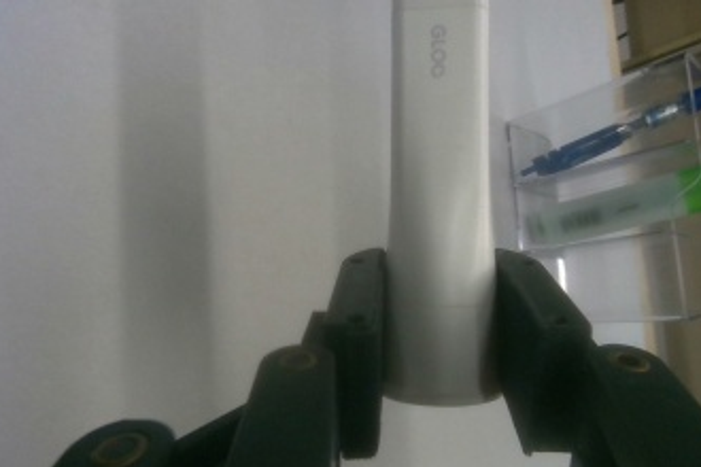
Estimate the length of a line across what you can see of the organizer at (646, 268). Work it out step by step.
True size ≈ 12.3 cm
Edge pixels: (608, 83), (640, 318)
Apparent size = √((640 − 608)² + (318 − 83)²) = 237 px
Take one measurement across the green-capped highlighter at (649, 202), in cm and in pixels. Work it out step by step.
True size ≈ 2.1 cm
Edge pixels: (643, 180), (654, 221)
Apparent size = √((654 − 643)² + (221 − 180)²) = 42 px
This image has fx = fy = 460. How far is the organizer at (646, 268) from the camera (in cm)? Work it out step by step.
Distance = focal length × true size / apparent size = 460 × 12.3 / 237 = 23.9 cm
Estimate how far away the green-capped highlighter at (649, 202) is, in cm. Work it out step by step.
Distance = focal length × true size / apparent size = 460 × 2.1 / 42 = 23.0 cm
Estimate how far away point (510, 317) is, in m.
0.075
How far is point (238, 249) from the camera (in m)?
0.155
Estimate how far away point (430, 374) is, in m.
0.076
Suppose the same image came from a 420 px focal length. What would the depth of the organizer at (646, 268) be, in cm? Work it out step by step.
Distance = focal length × true size / apparent size = 420 × 12.3 / 237 = 21.8 cm
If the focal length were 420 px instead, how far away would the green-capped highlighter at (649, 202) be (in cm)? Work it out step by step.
Distance = focal length × true size / apparent size = 420 × 2.1 / 42 = 21.0 cm
